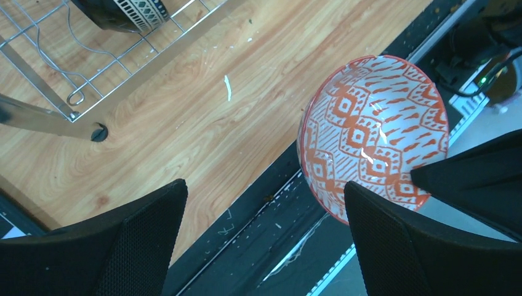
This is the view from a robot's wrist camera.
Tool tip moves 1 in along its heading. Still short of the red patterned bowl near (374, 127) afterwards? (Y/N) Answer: Y.
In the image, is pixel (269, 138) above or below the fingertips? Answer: Pixel (269, 138) appears above the fingertips in the image.
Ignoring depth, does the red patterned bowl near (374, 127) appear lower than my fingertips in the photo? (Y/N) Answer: N.
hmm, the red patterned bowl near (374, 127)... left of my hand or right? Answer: Right, judging by the image.
